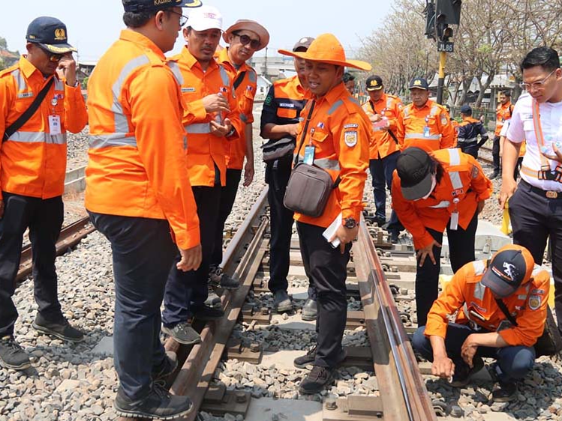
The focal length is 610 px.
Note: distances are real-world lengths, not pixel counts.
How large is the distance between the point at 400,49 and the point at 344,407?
5384 centimetres

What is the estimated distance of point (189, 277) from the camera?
413 centimetres

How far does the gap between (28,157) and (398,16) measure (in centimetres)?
5116

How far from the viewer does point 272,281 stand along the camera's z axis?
5.13 m

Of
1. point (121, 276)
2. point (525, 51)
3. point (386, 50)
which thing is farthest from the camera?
point (386, 50)

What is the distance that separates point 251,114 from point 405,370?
7.91ft

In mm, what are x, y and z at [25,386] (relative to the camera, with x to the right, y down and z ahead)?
(-1522, 1051, 3631)

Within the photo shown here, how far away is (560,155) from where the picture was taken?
13.3 ft

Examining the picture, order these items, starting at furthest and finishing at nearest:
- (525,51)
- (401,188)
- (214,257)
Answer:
(525,51) → (214,257) → (401,188)

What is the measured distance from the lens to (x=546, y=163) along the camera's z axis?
4.28 metres

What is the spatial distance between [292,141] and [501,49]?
27487 millimetres

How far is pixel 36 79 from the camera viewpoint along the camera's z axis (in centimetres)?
398

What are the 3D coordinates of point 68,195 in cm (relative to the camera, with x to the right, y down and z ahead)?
(-380, -27, 1092)

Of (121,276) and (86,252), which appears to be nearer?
(121,276)

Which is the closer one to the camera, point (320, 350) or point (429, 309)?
point (320, 350)

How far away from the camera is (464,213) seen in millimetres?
4431

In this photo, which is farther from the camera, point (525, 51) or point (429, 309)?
point (525, 51)

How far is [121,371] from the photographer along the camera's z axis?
2996 mm

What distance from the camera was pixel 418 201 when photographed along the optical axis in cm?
439

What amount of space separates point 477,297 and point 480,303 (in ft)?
0.16

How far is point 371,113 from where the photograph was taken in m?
8.44

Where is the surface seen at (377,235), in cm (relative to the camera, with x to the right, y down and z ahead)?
(115, 30, 739)

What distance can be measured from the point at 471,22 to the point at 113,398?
101 ft
